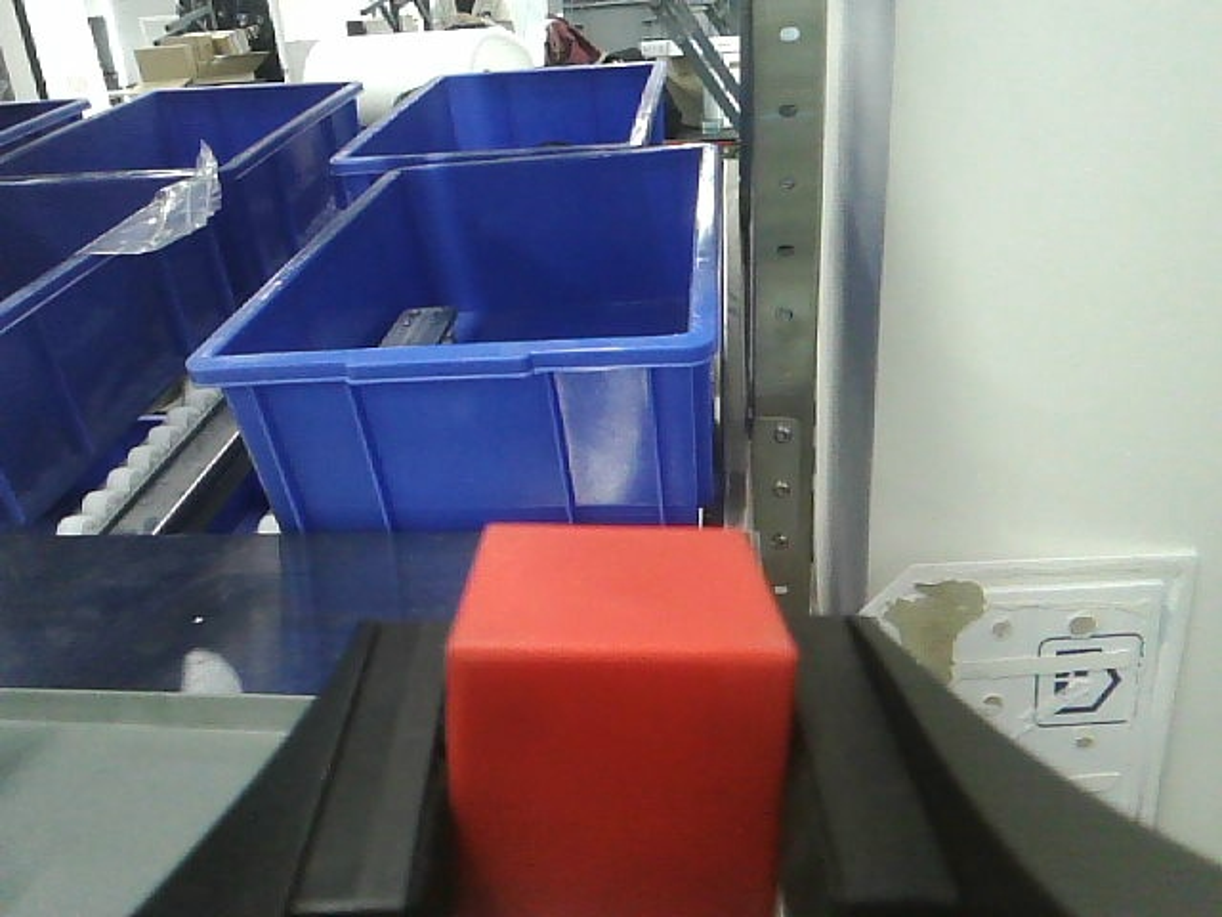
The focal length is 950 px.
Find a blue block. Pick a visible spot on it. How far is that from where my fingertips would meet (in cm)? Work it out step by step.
Where the fingertips would meet: pixel (612, 663), depth ~ 12.0 cm
Blue block: pixel (566, 409), depth ~ 61.1 cm
Ahead = object depth - fingertip depth = 61.1 - 12.0 = 49.1 cm
Right of the fingertips ~ -3.0 cm
Down from the fingertips ~ -4.1 cm
Straight-line distance = sqrt(ahead**2 + right**2 + down**2) = sqrt(49.1**2 + (-3.0)**2 + (-4.1)**2) = 49.4 cm
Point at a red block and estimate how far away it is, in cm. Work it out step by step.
Pixel: (625, 658)
Edges: (447, 721), (789, 721)
Size in pixels = 789 - 447 = 342 px
Actual size ~ 3.1 cm
Depth = focal length * actual size / size in pixels = 950 * 3.1 / 342 = 8.6 cm
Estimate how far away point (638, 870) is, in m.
0.090
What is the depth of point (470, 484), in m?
0.649
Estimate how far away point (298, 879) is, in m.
0.069
